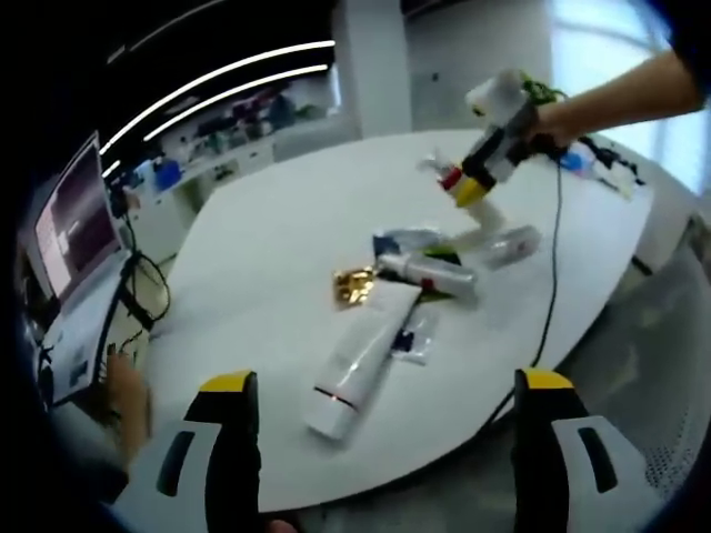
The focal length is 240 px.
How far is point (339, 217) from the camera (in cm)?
45.7
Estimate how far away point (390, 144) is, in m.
0.922
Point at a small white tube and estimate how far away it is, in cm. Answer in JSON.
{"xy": [347, 380], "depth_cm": 18.6}
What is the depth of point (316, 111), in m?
3.337
